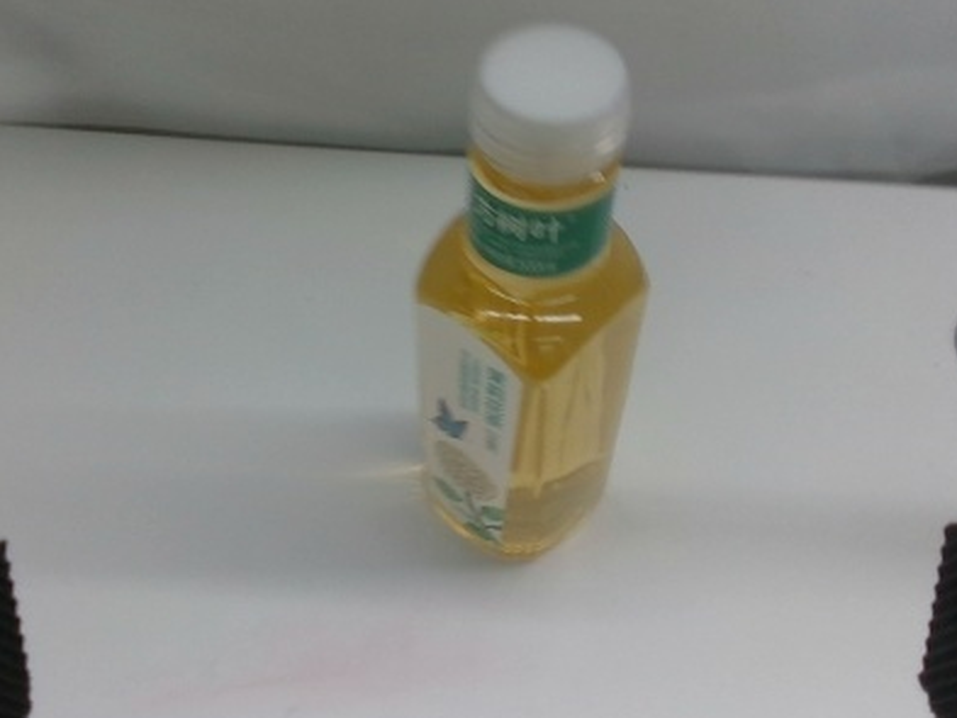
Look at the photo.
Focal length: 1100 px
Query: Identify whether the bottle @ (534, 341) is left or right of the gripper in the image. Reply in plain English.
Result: Horizontally, the bottle @ (534, 341) is offset from the gripper to the right.
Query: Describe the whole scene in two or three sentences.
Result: A clear plastic bottle of amber-yellow liquid stands upright on a white surface, with a white cap, a green band around its neck and a pale label with a plant design. A faint pinkish mark is on the surface in front of it, and a greyish-white backdrop is behind. Dark, ridged gripper fingertips show at the lower left and right edges.
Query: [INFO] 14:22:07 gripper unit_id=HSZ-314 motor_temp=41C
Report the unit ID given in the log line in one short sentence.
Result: The unit ID is HSZ-314.
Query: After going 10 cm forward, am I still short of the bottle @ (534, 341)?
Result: Yes.
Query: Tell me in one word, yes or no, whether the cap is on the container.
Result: Yes
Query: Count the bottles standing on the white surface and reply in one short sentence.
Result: There is one bottle on the white surface.
